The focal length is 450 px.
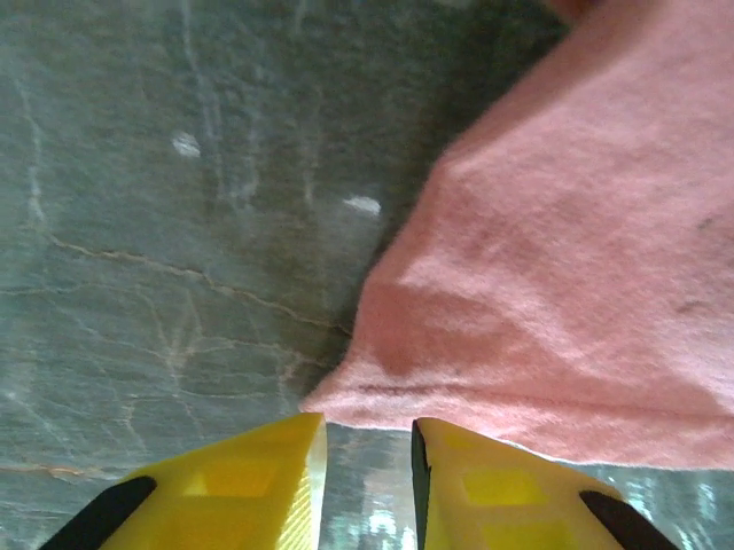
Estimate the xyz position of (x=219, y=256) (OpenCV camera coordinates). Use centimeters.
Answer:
(-2.3, -0.3, 7.2)

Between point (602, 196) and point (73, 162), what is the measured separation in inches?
2.90

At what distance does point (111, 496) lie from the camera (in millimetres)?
64

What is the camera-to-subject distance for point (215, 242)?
2.74 inches

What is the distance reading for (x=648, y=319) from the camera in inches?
3.28

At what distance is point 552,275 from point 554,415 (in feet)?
0.14

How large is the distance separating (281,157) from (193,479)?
0.05 meters

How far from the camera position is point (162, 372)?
93mm

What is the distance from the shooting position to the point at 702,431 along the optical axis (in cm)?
10.9

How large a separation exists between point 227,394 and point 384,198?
0.197 feet

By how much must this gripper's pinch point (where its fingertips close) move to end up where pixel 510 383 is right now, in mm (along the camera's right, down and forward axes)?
(30, -12, 1)

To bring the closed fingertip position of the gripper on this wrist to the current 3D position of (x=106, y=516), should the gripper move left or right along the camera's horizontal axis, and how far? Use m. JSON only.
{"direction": "left", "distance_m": 0.035}

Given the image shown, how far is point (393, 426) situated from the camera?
0.11 meters

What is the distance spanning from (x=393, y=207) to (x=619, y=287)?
1.70 inches

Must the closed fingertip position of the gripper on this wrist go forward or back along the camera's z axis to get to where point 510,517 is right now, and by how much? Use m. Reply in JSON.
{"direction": "back", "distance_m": 0.036}

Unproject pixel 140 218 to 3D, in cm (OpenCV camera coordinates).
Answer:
(-3.3, -0.9, 6.6)

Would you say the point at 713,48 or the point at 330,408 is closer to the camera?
the point at 713,48

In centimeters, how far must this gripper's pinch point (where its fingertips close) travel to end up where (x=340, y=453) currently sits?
3.0

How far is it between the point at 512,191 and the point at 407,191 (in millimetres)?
15

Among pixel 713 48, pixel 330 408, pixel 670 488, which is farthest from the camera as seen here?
pixel 670 488

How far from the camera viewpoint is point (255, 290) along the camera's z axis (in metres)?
0.08

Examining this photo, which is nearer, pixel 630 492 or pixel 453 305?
pixel 453 305

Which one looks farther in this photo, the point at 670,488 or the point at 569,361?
the point at 670,488

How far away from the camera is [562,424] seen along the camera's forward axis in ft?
0.34

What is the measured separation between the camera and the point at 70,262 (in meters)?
0.07

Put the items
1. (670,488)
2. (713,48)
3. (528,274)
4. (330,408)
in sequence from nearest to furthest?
(713,48), (528,274), (330,408), (670,488)

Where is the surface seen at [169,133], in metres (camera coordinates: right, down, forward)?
(-0.025, -0.018, 0.057)
